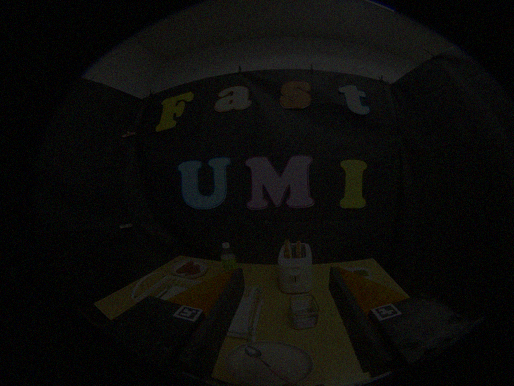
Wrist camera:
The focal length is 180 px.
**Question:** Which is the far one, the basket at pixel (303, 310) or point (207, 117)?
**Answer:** Point (207, 117)

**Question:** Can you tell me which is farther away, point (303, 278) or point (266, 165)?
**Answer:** Point (266, 165)

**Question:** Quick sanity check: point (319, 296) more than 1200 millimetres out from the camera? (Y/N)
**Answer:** N

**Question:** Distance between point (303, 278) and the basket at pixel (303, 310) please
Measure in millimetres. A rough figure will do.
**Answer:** Approx. 144 millimetres

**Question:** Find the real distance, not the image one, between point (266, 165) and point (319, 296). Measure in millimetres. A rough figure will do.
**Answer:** Approx. 756 millimetres

